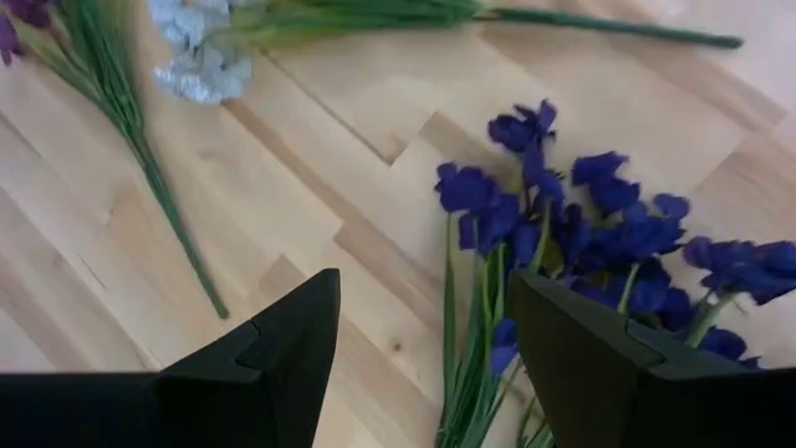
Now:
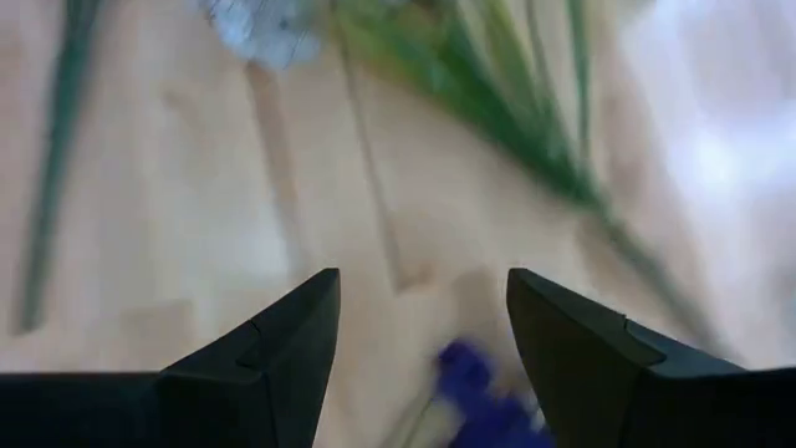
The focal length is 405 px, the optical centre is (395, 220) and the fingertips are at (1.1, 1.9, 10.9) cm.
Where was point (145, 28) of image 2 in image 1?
[162, 121]
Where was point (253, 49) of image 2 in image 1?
[218, 93]
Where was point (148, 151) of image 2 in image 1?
[213, 190]
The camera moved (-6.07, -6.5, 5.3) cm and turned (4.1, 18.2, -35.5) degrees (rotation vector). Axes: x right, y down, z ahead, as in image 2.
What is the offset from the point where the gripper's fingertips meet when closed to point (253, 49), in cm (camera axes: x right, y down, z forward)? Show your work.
Match in image 1: (218, 93)
Lens distortion: small
With the camera's turn undone = (218, 93) rotated by (-4.1, -18.2, 35.5) degrees = (177, -27)
Shift in x = 177 − 253 = -76 px
Pixels from centre = 177 − 395 = -218 px
Depth = (focal length × move right − pixels from centre × move ahead) / shift = (405 × (-6.07) − (-218) × 5.3) / (-76) = (-2458.35 − (-1155.4)) / (-76) = -1302.95 / (-76) = 17.1 cm
Right of the camera = (x − centre x) × depth / focal length = (253 − 395) × 17.1 / 405 = -6.0 cm
Down from the camera = (y − centre y) × depth / focal length = (49 − 220) × 17.1 / 405 = -7.2 cm
Offset = (right, down, depth) − fingertips = (-6.0, -7.2, 17.1) − (1.1, 1.9, 10.9) = (-7.1, -9.1, 6.2) cm
Between the fingers? no
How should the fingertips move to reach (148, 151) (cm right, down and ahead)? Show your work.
Match in image 1: (213, 190)
Lens distortion: small
With the camera's turn undone = (213, 190) rotated by (-4.1, -18.2, 35.5) degrees = (97, 51)
Shift in y = 51 − 151 = -100 px
Pixels from centre = 51 − 220 = -169 px
Depth = (focal length × move down − pixels from centre × move ahead) / shift = (405 × (-6.5) − (-169) × 5.3) / (-100) = (-2632.5 − (-895.7)) / (-100) = -1736.8 / (-100) = 17.4 cm
Right of the camera ≈ -10.8 cm
Down from the camera ≈ -3.0 cm
Offset = (right, down, depth) − fingertips = (-10.8, -3.0, 17.4) − (1.1, 1.9, 10.9) = (-11.9, -4.9, 6.5) cm
Between the fingers? no
